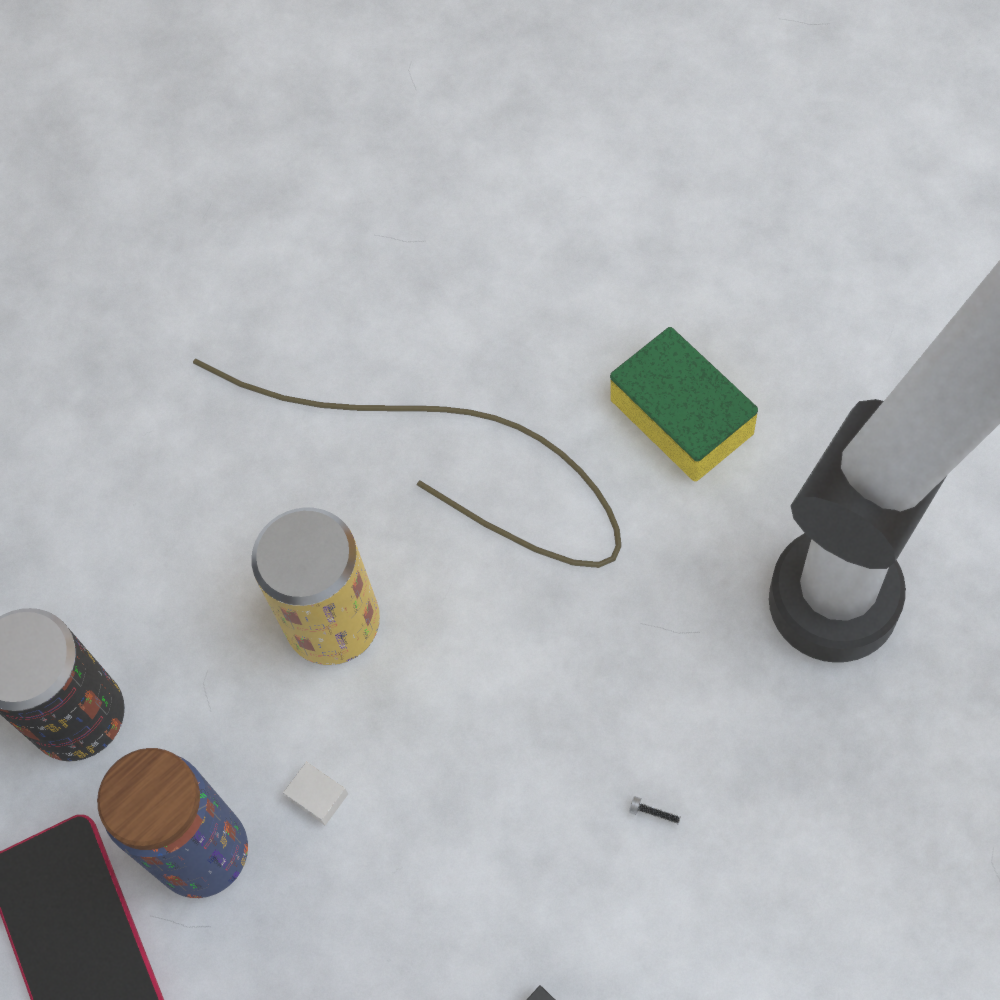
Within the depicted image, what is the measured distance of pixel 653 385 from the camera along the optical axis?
1.162 meters

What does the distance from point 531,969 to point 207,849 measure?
0.217 metres

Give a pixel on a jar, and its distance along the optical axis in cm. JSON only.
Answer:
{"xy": [172, 822], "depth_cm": 94.5}

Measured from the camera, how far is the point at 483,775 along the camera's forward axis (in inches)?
43.09

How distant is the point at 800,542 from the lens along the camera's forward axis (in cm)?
111.1

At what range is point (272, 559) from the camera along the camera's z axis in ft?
3.395

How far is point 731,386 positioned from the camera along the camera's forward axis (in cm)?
115.8

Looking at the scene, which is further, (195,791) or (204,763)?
(204,763)

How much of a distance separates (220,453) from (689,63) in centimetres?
48.6

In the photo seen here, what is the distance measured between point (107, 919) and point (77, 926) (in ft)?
0.064

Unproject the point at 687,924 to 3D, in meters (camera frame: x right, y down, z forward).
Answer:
(0.118, 0.266, 1.047)

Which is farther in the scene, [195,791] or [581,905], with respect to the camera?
[581,905]

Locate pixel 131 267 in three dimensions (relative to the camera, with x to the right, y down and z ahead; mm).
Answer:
(-282, -178, 1277)

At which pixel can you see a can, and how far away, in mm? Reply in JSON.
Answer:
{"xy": [316, 585], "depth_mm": 1026}

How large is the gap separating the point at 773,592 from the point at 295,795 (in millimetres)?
340

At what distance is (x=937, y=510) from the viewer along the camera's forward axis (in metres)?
1.152

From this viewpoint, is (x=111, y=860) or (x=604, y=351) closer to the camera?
(x=111, y=860)

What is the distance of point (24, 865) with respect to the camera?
3.545ft

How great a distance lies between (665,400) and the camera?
45.54 inches
